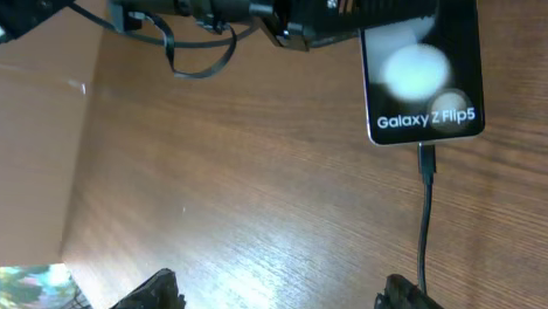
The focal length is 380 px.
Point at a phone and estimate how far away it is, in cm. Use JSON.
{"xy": [420, 52], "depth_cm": 23.5}
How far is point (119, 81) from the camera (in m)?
0.716
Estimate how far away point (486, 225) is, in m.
0.240
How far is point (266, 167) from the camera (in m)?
0.394
